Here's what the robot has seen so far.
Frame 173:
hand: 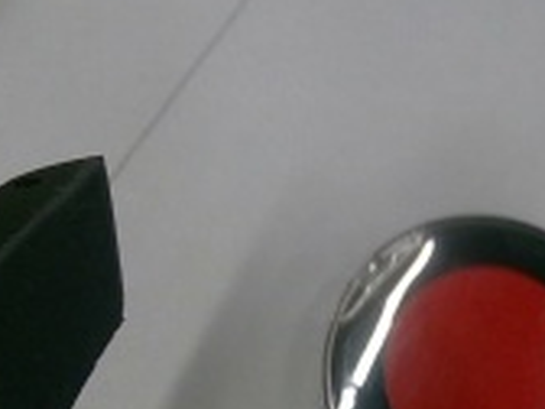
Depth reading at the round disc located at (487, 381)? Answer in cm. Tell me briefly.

12.6 cm or so.

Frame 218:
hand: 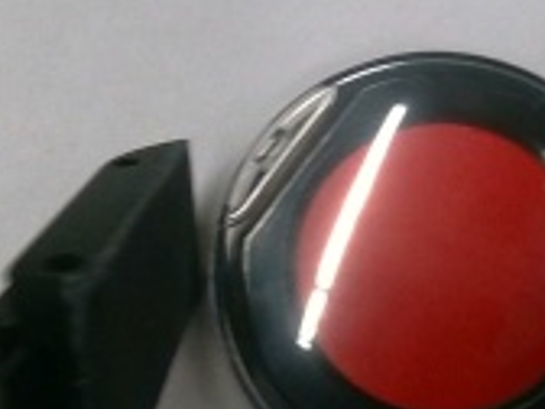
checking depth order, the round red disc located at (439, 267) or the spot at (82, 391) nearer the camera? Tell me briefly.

the spot at (82, 391)

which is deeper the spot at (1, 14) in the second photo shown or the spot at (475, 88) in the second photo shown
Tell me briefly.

The spot at (1, 14) in the second photo shown is deeper.

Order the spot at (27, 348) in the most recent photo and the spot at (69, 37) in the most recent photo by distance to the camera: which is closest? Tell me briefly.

The spot at (27, 348) in the most recent photo is in front.

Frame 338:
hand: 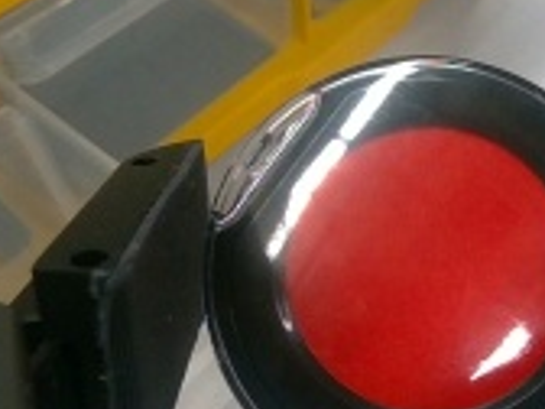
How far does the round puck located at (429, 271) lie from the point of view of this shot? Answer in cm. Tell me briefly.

It's about 8.9 cm away.

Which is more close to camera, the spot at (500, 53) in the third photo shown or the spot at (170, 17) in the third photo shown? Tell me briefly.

The spot at (170, 17) in the third photo shown is in front.

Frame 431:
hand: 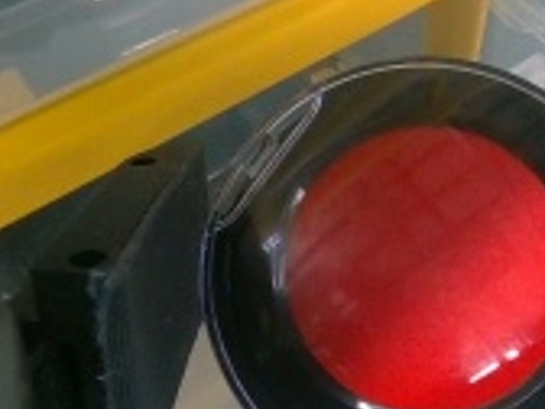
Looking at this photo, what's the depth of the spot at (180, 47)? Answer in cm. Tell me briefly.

About 11.8 cm from the camera.

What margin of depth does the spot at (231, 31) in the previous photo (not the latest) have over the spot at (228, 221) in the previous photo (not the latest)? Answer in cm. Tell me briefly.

Roughly 17.6 cm.

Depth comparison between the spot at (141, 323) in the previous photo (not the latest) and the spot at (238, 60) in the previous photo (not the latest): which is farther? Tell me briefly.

The spot at (238, 60) in the previous photo (not the latest), I'd say.

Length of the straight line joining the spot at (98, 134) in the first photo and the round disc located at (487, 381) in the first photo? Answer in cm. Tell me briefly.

Around 9.4 cm, point to point.

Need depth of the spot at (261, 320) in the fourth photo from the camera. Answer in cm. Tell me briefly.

I'd say 8.9 cm.

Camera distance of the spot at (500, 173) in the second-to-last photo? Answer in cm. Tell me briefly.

Estimated at 9.1 cm.

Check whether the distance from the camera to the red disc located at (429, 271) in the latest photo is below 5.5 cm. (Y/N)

N

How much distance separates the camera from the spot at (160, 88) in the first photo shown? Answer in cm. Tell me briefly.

That's 15.9 cm.

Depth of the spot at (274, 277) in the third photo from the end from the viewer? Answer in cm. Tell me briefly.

The depth is 9.8 cm.

